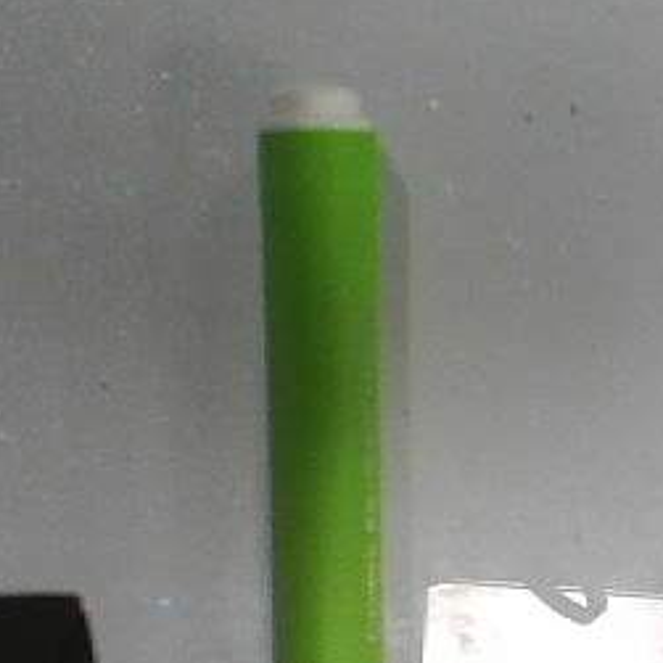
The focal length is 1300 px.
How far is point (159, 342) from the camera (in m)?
0.181
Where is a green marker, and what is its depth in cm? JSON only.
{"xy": [323, 154], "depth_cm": 16.3}
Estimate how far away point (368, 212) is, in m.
0.167
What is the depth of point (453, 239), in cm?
18.1
